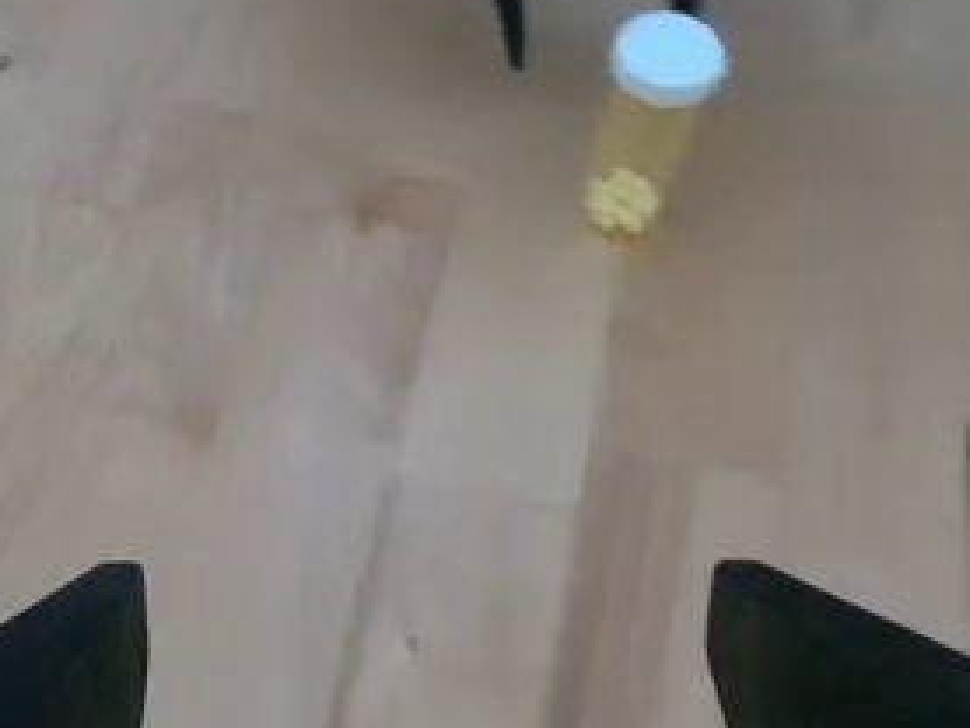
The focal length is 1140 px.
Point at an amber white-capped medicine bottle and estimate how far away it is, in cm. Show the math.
Position in the image: (667, 54)
Opposite edges: (606, 105), (689, 144)
Span in the image = √((689 - 606)² + (144 - 105)²) = 92 px
Real span ≈ 2.3 cm
Distance from the camera = focal length · real span / span in the image = 1140 · 2.3 / 92 = 28.5 cm
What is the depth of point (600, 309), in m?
0.310
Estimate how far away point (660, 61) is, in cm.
27.2
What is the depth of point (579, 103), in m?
0.348
